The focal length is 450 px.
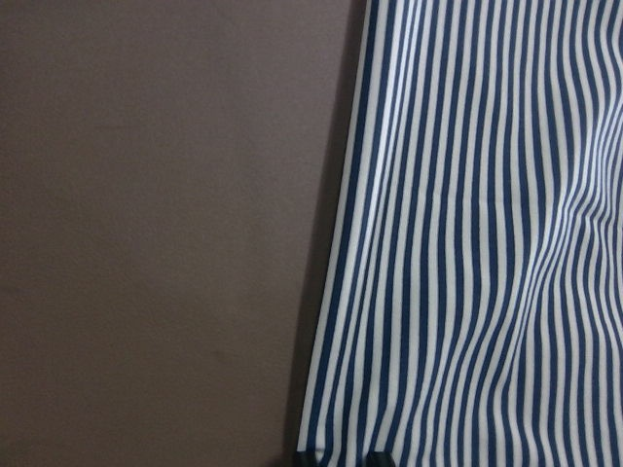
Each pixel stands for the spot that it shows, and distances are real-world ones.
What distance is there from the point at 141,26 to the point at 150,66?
0.043 ft

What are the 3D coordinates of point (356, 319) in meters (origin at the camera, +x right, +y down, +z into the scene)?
(0.017, 0.031, 0.171)

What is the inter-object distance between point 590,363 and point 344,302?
0.127 metres

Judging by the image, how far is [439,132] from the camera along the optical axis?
0.188 metres

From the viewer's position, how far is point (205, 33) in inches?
6.05

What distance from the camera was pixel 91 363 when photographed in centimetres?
14.0

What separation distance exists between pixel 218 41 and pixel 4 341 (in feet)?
0.382

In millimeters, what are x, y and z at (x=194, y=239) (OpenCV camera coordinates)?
(-39, 1, 151)

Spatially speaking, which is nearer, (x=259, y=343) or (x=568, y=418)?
(x=259, y=343)

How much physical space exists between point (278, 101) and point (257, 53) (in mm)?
18

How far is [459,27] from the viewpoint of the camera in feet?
0.631

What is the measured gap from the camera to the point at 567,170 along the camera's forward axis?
199 millimetres

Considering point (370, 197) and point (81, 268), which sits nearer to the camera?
point (81, 268)

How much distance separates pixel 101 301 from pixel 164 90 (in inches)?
2.78

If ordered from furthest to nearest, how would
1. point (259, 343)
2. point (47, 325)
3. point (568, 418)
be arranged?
point (568, 418)
point (259, 343)
point (47, 325)

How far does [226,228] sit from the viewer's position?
0.509 feet

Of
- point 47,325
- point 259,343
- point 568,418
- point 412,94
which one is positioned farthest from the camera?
point 568,418

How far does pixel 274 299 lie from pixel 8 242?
0.084 meters

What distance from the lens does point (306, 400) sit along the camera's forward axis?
0.163m

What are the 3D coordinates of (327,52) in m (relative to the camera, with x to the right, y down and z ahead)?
(0.006, -0.069, 0.170)

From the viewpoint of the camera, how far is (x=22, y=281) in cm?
13.5

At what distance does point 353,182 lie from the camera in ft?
0.558

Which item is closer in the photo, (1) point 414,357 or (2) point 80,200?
(2) point 80,200
